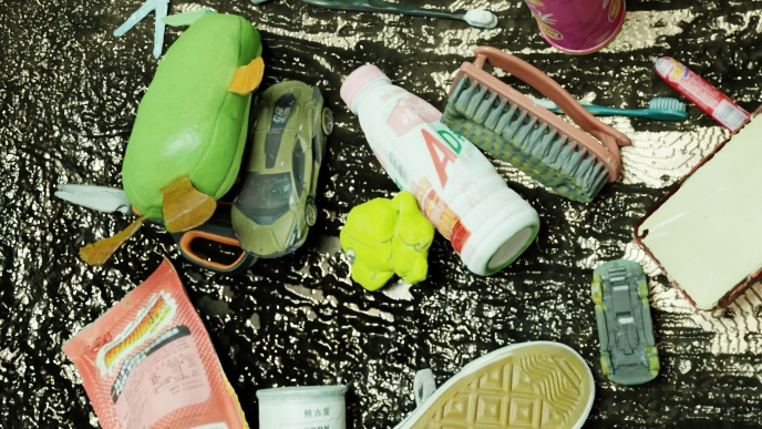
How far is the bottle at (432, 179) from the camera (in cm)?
81.0
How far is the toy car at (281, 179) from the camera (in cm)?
84.4
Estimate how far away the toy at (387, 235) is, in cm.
80.6
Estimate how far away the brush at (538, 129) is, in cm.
77.9
